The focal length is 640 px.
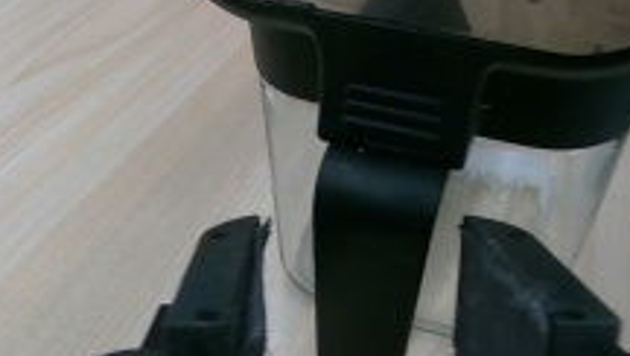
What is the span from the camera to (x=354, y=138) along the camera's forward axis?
97 mm

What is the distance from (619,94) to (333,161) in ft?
0.15

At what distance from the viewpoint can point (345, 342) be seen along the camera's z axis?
0.11m

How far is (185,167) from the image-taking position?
0.21m

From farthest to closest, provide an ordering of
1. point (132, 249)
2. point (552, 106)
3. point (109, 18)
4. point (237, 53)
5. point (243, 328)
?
point (109, 18) > point (237, 53) > point (132, 249) > point (552, 106) > point (243, 328)

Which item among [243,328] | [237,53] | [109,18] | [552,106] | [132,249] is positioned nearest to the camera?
[243,328]

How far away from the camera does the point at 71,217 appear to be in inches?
7.70

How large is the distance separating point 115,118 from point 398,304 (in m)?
0.16

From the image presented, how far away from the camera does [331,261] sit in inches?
3.94

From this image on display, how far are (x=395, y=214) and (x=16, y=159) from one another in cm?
16.9

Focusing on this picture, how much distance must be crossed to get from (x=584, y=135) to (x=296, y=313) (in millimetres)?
91

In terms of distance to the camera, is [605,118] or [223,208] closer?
[605,118]

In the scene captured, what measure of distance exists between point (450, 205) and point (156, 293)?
0.323ft

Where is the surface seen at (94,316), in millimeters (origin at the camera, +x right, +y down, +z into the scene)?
(-59, 37, 168)

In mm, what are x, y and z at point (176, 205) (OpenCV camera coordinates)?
(-43, 9, 198)

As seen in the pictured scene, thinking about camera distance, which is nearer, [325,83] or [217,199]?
[325,83]

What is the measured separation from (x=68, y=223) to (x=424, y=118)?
0.454 ft

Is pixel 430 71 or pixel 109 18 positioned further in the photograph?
pixel 109 18

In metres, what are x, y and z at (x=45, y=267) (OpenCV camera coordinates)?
(-0.078, 0.026, 0.181)

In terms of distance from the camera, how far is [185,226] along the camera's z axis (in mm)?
191

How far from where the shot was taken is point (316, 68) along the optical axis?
0.355ft

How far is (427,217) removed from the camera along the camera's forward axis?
9.3cm

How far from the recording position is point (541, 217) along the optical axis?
0.12 metres
